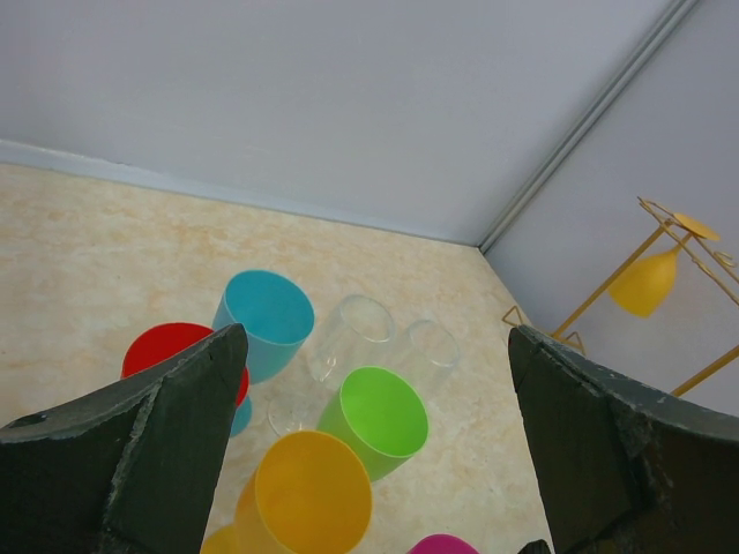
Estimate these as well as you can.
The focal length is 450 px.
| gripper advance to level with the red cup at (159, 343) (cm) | 9 |
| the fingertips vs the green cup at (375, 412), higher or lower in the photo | higher |
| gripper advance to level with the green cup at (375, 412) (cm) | 9 |
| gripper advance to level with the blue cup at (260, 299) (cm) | 18 |
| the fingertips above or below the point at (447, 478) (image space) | above |
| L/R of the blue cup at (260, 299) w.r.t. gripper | left |
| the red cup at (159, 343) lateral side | left |
